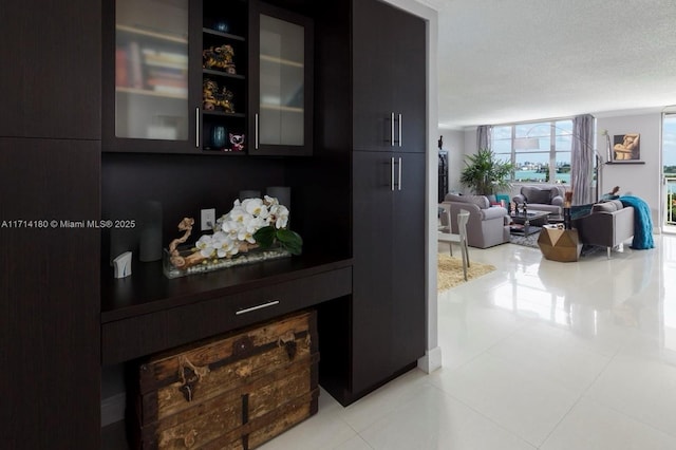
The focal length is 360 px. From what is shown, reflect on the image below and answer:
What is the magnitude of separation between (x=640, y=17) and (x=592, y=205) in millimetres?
3179

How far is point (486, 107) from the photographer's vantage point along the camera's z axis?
7.36 meters

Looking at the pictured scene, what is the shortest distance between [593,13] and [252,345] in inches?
132

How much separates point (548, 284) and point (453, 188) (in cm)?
717

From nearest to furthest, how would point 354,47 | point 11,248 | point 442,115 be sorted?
point 11,248
point 354,47
point 442,115

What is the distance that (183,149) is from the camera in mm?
1610

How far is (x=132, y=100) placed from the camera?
4.85ft

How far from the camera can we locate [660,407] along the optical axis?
6.36 feet

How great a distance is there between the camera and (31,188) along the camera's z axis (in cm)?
105

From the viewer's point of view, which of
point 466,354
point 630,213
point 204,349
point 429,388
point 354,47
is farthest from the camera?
point 630,213

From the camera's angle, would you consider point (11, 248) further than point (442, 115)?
No

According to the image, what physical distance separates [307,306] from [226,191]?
811 millimetres

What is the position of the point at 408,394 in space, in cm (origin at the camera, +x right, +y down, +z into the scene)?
(40, 96, 207)

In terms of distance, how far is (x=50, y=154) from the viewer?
1.07 meters

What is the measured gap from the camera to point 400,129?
204 cm

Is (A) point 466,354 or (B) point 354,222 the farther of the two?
(A) point 466,354

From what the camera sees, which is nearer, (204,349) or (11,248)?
(11,248)

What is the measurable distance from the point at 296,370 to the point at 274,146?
1126 mm

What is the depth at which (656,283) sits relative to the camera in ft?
13.7

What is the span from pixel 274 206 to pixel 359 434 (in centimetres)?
118

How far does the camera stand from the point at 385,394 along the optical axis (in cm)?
207

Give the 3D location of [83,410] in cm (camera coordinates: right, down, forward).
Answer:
(-82, 60, 117)

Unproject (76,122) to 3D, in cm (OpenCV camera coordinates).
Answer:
(-79, -31, 110)
